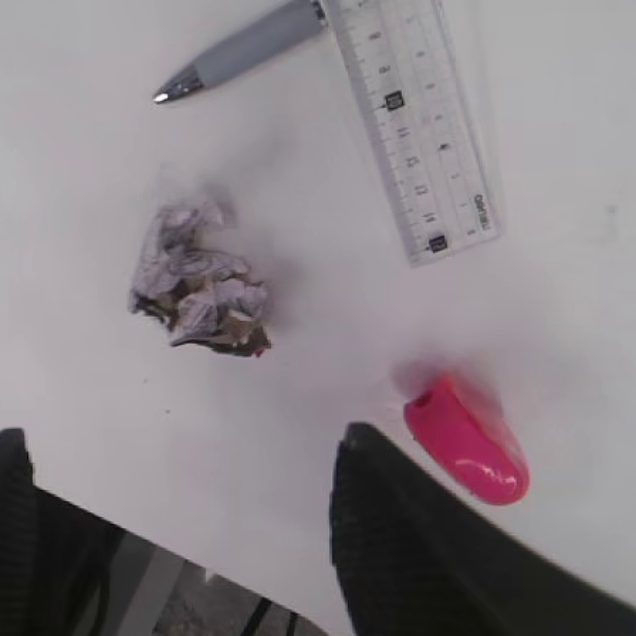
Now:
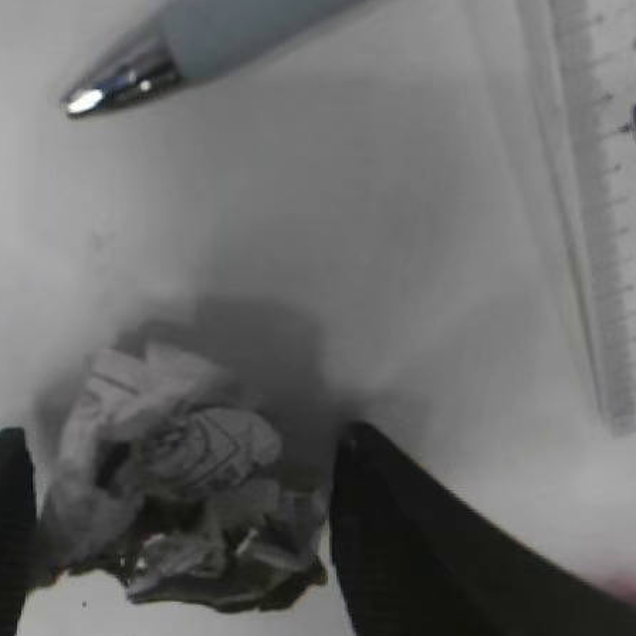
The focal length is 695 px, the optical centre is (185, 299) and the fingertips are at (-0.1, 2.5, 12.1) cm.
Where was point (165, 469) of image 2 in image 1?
[190, 268]
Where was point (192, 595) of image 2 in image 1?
[201, 338]
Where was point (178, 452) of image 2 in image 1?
[196, 262]
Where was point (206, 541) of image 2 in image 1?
[208, 299]
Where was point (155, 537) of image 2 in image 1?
[185, 298]
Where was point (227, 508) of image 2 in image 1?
[219, 292]
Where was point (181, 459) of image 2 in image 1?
[198, 265]
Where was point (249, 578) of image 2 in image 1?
[229, 329]
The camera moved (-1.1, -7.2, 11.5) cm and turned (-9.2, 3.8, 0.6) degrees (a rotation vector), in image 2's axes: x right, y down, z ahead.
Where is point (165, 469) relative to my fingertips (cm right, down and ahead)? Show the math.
Same point in image 1: (190, 268)
Lens distortion: small
Corrected for the turn = (190, 268) rotated by (9.2, -3.8, -0.6) degrees = (142, 154)
Disparity in y = 154 - 469 = -315 px
Pixels from centre = 154 - 299 = -145 px
Depth = (focal length · move down - pixels from centre · move ahead) / disparity = (695 · (-7.2) - (-145) · 11.5) / (-315) = (-5004 - (-1667.5)) / (-315) = -3336.5 / (-315) = 10.6 cm
Right of the camera = (x - centre x) · depth / focal length = (165 - 185) · 10.6 / 695 = -0.3 cm
Down from the camera = (y - centre y) · depth / focal length = (469 - 299) · 10.6 / 695 = 2.6 cm
From the fingertips = (right, down, depth) - fingertips = (-0.3, 2.6, 10.6) - (-0.1, 2.5, 12.1) = (-0.2, 0.1, -1.5) cm
Between the fingers? yes
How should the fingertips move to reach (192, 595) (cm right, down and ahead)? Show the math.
Same point in image 1: (201, 338)
Lens distortion: small
Corrected for the turn = (201, 338) rotated by (9.2, -3.8, -0.6) degrees = (155, 226)
Disparity in y = 226 - 595 = -369 px
Pixels from centre = 226 - 299 = -73 px
Depth = (focal length · move down - pixels from centre · move ahead) / disparity = (695 · (-7.2) - (-73) · 11.5) / (-369) = (-5004 - (-839.5)) / (-369) = -4164.5 / (-369) = 11.3 cm
Right of the camera = (x - centre x) · depth / focal length = (192 - 185) · 11.3 / 695 = 0.1 cm
Down from the camera = (y - centre y) · depth / focal length = (595 - 299) · 11.3 / 695 = 4.8 cm
From the fingertips = (right, down, depth) - fingertips = (0.1, 4.8, 11.3) - (-0.1, 2.5, 12.1) = (0.2, 2.3, -0.8) cm
Between the fingers? maybe
